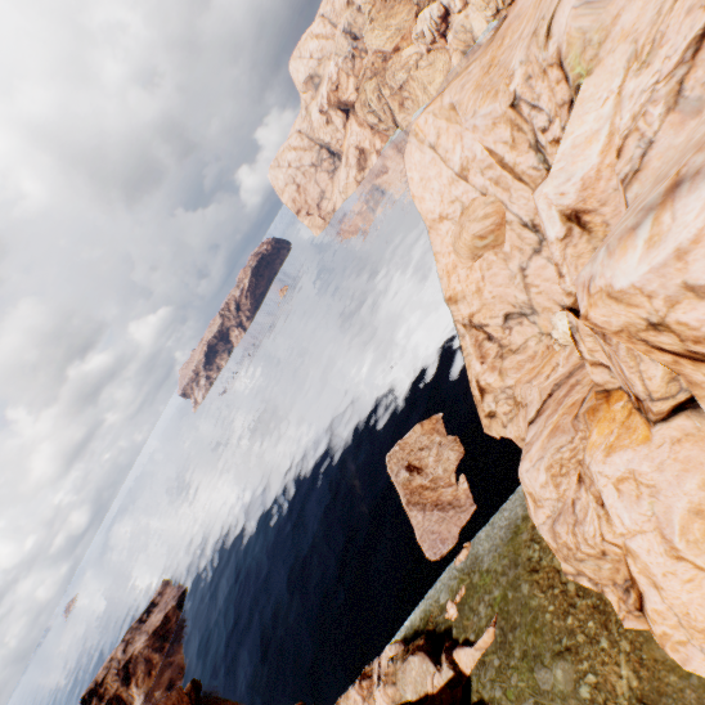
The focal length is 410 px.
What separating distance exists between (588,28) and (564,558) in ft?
76.7

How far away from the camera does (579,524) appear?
1820 centimetres

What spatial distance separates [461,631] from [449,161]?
31591mm

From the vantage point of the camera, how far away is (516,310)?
104 ft

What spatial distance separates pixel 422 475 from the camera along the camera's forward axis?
129 feet

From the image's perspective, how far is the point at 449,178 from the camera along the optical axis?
93.4 feet

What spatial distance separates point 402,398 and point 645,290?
146ft

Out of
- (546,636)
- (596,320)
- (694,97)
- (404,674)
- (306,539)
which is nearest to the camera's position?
(596,320)

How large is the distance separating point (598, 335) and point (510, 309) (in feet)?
63.6

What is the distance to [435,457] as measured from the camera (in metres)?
39.5

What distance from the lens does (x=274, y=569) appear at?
58.3m

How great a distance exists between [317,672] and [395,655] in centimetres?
1632

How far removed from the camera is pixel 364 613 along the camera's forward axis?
1513 inches

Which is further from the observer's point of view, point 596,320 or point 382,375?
point 382,375

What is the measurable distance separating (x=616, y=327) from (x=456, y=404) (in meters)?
33.7

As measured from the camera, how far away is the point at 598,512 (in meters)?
17.1

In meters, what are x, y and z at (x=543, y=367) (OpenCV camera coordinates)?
(13.71, 1.05, 28.50)

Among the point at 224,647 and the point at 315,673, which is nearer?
the point at 315,673

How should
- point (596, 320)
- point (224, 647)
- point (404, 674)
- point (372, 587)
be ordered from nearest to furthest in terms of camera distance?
1. point (596, 320)
2. point (404, 674)
3. point (372, 587)
4. point (224, 647)

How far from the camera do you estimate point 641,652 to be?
16.7m

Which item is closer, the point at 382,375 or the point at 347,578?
the point at 347,578

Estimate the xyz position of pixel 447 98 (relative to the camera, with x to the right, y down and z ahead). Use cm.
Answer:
(590, -1554, 2507)

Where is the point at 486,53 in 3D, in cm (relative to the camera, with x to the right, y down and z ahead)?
(739, -1621, 2211)
